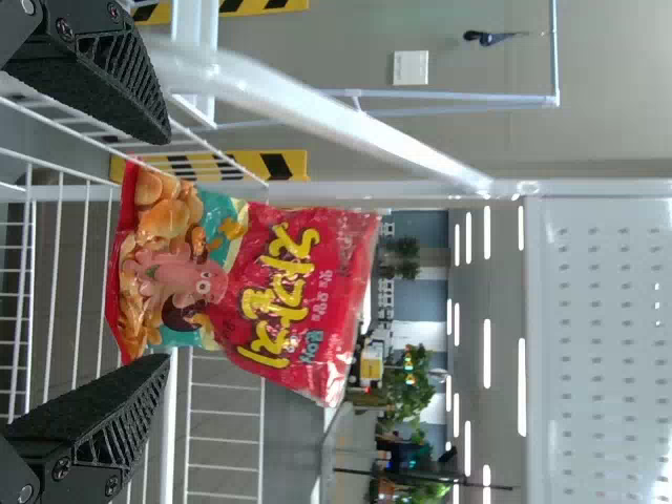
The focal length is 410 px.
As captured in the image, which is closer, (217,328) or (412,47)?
(217,328)

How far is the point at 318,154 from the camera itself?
4.840 feet

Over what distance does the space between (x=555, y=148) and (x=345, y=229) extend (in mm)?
1220

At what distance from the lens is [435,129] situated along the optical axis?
139.2 cm

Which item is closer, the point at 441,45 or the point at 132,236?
the point at 132,236

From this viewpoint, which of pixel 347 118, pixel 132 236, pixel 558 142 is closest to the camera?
pixel 347 118

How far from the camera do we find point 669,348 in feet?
1.14

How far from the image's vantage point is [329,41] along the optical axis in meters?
1.49

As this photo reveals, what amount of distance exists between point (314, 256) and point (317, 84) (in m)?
1.29

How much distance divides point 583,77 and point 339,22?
0.85m

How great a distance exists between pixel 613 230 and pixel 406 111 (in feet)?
3.27

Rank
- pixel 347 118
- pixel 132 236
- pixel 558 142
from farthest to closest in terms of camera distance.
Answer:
pixel 558 142
pixel 132 236
pixel 347 118

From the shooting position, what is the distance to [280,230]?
34.6 cm

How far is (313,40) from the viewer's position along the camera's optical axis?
1.50 meters

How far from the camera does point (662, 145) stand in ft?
4.15

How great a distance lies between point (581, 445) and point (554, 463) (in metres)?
0.03

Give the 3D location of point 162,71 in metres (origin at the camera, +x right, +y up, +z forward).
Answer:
(-0.068, 0.069, 0.160)

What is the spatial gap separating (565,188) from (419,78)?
3.849 ft

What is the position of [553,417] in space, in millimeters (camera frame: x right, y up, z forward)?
(190, -148, 355)

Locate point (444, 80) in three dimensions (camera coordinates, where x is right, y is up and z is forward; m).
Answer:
(0.373, 0.572, 1.399)

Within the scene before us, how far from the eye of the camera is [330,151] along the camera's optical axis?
1.47 meters

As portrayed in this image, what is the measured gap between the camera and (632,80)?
4.261 feet

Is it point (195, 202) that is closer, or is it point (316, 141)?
point (195, 202)
